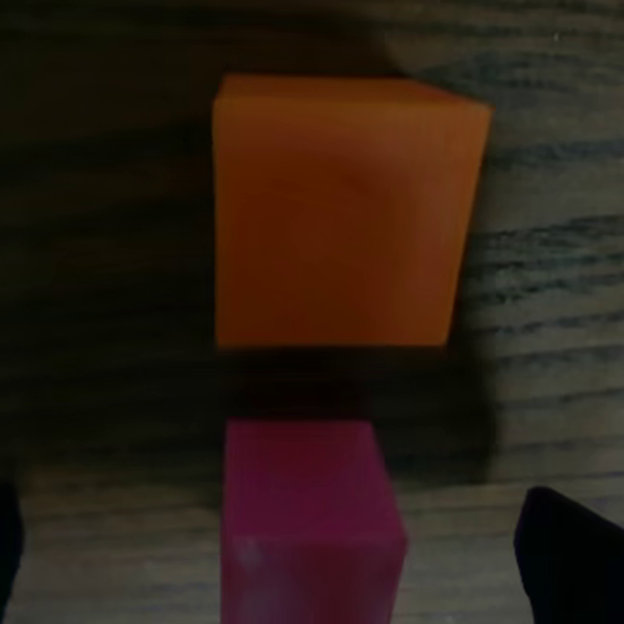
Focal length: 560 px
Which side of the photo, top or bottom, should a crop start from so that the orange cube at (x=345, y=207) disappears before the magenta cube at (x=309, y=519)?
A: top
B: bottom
A

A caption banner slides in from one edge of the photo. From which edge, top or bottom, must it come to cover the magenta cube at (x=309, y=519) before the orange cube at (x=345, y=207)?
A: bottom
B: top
A

